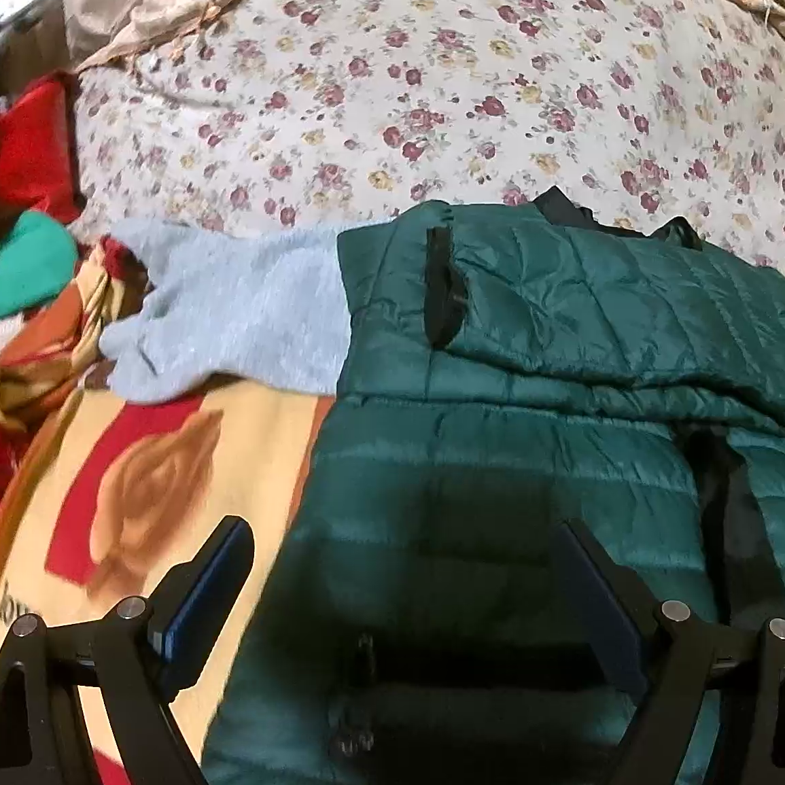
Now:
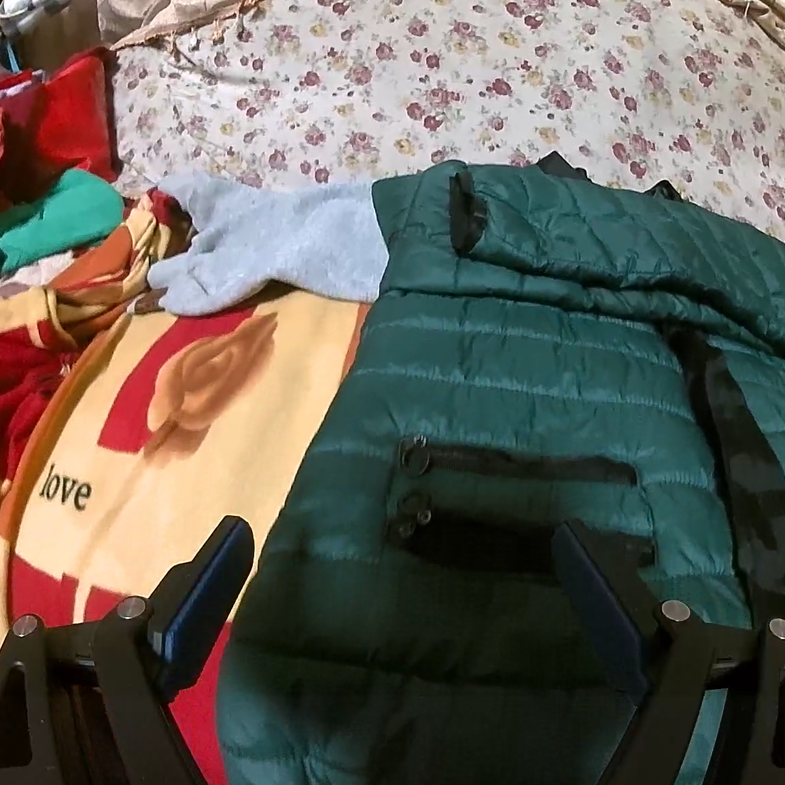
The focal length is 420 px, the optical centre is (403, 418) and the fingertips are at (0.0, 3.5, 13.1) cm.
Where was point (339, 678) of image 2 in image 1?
out of view
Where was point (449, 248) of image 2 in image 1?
[422, 337]
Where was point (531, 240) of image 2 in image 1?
[523, 331]
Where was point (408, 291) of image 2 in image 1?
[370, 397]
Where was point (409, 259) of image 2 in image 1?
[371, 353]
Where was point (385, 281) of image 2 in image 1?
[344, 377]
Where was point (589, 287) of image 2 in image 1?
[594, 387]
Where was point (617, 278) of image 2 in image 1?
[629, 379]
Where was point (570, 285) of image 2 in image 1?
[571, 386]
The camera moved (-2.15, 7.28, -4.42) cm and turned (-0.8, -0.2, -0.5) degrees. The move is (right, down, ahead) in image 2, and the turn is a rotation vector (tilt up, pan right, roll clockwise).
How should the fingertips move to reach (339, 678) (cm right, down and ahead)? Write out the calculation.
Match in image 1: out of view, so can't triangulate
Depth by eye ≈ 12.5 cm
Right of the camera ≈ -2.2 cm
Down from the camera ≈ 9.0 cm
From the fingertips = (right, down, depth) - fingertips = (-2.2, 9.0, 12.5) - (0.0, 3.5, 13.1) = (-2.2, 5.5, -0.6) cm
Between the fingers? no
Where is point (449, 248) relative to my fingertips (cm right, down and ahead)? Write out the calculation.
Match in image 1: (422, 337)
Lens distortion: too large to triangulate
Depth by eye ≈ 29.2 cm
Right of the camera ≈ 3.4 cm
Down from the camera ≈ -12.6 cm
From the fingertips = (right, down, depth) - fingertips = (3.4, -12.6, 29.2) - (0.0, 3.5, 13.1) = (3.4, -16.1, 16.1) cm
Between the fingers? no
